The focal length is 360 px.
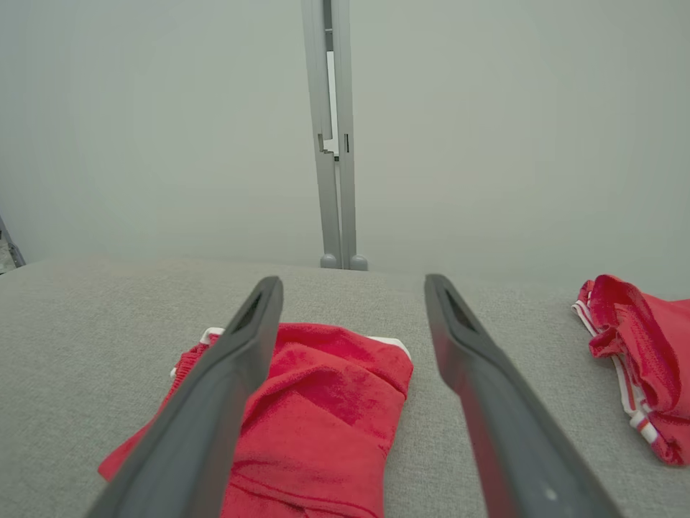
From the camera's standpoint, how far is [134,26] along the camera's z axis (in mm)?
676

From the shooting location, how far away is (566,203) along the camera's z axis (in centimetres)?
65.4

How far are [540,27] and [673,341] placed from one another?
0.520 m

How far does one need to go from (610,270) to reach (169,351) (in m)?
0.773

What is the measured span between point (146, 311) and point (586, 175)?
0.720 meters

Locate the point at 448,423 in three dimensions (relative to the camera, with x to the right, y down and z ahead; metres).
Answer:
(0.073, 0.116, 0.250)

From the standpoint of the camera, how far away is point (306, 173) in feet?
2.430

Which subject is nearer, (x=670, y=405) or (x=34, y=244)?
(x=670, y=405)

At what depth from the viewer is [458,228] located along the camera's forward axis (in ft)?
2.359

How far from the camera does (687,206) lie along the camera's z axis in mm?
609

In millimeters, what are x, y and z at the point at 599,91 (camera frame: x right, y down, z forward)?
(413, -271, 566)

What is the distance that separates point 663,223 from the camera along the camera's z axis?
0.630 m

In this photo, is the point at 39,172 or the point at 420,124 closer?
the point at 420,124

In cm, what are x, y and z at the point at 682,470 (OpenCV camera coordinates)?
(21.0, 13.2, 21.2)

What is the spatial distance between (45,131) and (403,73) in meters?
0.855

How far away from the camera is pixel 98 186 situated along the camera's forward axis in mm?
864

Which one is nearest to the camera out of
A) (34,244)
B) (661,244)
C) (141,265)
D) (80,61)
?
(141,265)

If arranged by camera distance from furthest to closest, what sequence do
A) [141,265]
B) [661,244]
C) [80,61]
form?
[80,61], [661,244], [141,265]

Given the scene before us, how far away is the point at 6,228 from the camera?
3.282 ft

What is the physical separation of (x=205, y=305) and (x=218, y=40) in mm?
539

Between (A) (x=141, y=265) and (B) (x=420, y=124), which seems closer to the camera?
(A) (x=141, y=265)

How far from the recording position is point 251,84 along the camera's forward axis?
2.236ft

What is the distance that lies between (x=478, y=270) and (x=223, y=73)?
0.648m
